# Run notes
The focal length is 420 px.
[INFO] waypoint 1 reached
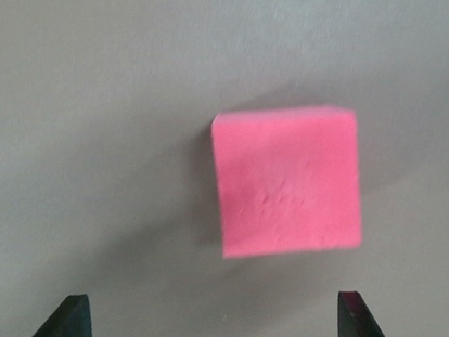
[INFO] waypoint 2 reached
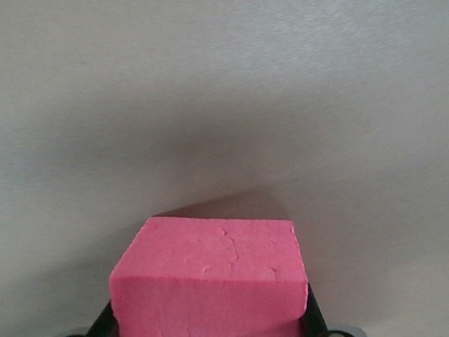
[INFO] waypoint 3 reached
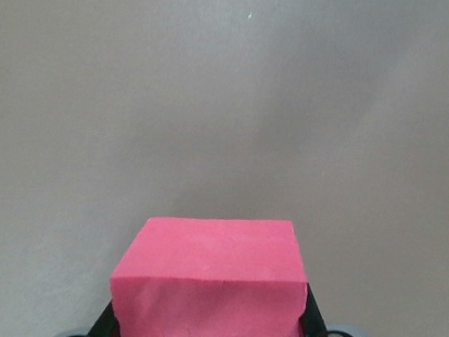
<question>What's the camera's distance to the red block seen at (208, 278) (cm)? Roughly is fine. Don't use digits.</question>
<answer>Thirteen centimetres</answer>
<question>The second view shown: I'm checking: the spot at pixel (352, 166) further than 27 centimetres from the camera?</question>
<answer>No</answer>
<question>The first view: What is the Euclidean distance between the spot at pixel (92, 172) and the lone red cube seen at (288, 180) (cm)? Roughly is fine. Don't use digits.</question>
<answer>Twelve centimetres</answer>
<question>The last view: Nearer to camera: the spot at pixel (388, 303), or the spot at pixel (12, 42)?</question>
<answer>The spot at pixel (12, 42)</answer>
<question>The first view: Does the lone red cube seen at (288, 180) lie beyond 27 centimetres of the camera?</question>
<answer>No</answer>
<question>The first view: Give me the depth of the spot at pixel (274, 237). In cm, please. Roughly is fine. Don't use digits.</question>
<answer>Nineteen centimetres</answer>
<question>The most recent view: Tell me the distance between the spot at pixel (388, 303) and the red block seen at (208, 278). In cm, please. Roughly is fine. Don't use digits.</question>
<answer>Twenty-eight centimetres</answer>
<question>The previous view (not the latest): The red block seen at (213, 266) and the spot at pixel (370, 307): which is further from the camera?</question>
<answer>The spot at pixel (370, 307)</answer>
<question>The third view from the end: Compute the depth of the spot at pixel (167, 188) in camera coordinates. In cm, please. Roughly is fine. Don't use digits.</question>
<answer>Twenty-four centimetres</answer>
